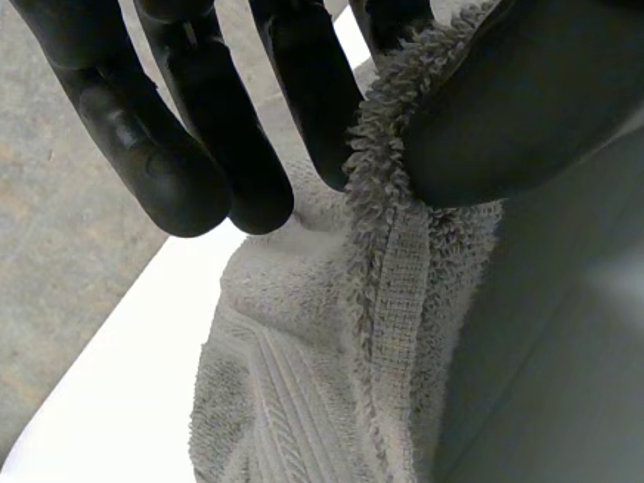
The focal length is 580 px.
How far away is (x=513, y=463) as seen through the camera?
0.171 metres

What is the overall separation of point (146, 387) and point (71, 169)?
29.8 cm

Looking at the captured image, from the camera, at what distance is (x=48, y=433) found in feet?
1.899

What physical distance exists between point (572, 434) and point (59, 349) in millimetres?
624

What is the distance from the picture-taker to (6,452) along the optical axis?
0.662 meters

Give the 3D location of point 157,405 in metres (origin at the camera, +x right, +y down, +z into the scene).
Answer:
(-0.113, 0.113, 0.407)

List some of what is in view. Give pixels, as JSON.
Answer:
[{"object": "fluffy hem", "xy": [396, 306]}]

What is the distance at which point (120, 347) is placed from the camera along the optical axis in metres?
0.558

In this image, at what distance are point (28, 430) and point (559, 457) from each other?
633 mm

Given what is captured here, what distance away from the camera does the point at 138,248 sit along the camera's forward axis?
67.5 cm

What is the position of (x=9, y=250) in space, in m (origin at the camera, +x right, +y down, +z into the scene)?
(-0.328, 0.009, 0.625)

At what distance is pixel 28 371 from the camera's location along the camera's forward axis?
65.7 centimetres

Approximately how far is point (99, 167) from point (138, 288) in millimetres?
139

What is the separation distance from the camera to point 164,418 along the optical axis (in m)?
0.383

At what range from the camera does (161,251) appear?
2.195ft
